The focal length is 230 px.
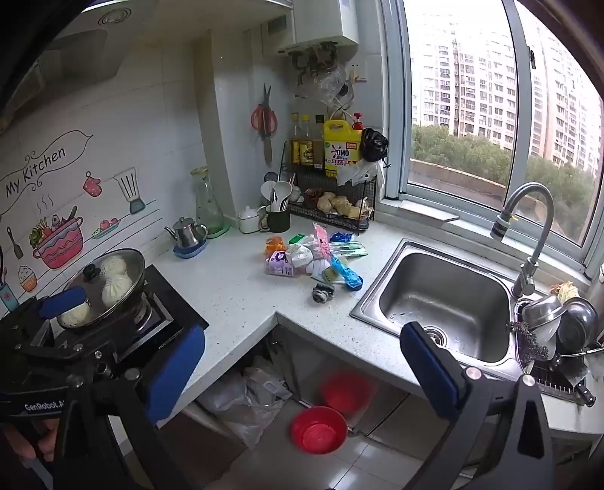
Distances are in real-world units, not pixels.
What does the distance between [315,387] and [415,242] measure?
60.6 cm

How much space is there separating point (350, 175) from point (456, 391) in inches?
27.93

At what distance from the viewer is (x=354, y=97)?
63.4cm

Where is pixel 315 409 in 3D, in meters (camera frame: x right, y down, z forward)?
(0.038, 0.613, 0.747)

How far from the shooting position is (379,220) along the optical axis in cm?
84.2

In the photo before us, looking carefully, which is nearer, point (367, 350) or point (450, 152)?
point (367, 350)

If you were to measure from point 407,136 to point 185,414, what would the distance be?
1129mm

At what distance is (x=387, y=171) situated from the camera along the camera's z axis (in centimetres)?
78.3

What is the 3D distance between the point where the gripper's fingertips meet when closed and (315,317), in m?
0.372

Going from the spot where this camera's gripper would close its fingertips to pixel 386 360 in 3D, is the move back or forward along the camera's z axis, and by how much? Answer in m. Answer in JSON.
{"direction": "forward", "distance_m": 0.254}

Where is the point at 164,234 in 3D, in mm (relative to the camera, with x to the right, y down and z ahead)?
(-549, -80, 752)

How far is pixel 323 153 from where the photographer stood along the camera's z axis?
76.0 cm

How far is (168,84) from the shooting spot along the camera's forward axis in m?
0.517

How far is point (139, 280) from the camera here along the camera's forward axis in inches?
16.75

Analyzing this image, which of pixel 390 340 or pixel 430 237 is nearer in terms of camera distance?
pixel 390 340

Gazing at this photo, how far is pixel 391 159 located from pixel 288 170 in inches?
16.59

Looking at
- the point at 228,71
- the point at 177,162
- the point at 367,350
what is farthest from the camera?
the point at 177,162

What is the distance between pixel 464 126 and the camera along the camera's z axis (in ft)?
1.810

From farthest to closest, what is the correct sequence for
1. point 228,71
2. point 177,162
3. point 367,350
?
point 177,162
point 228,71
point 367,350

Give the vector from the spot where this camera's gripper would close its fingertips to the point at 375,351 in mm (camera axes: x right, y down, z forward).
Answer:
(138, 154, 273)

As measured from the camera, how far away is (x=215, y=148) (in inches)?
28.27

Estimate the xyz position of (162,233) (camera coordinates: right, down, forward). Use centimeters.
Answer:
(-55.1, -8.3, 74.3)

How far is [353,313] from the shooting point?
18.97 inches

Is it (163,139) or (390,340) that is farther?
(163,139)

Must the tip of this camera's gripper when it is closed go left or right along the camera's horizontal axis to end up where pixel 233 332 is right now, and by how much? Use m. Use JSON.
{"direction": "left", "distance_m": 0.162}

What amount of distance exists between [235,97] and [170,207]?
0.475 m

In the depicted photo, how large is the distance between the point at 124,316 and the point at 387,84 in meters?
1.037
